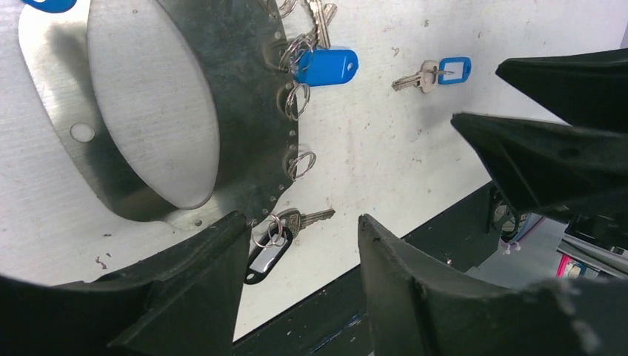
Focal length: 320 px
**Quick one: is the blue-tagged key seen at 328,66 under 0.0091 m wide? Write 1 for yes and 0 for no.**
0

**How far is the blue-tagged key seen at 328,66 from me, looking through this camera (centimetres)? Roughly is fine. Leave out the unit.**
20

